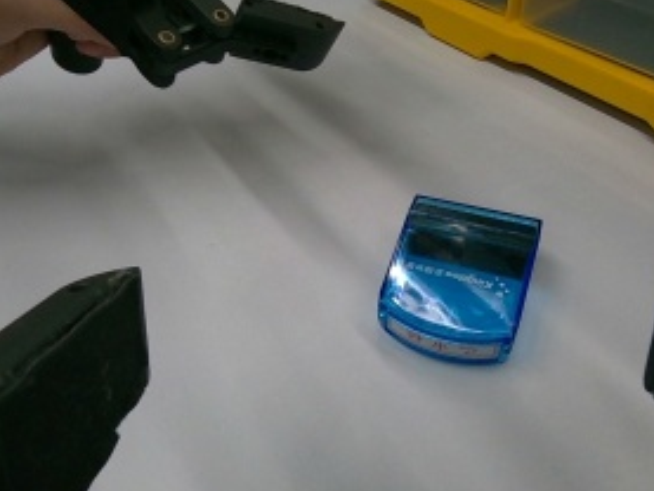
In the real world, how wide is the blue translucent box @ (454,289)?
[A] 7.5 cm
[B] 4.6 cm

[B] 4.6 cm

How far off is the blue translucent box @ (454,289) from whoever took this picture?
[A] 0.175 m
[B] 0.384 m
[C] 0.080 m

[A] 0.175 m

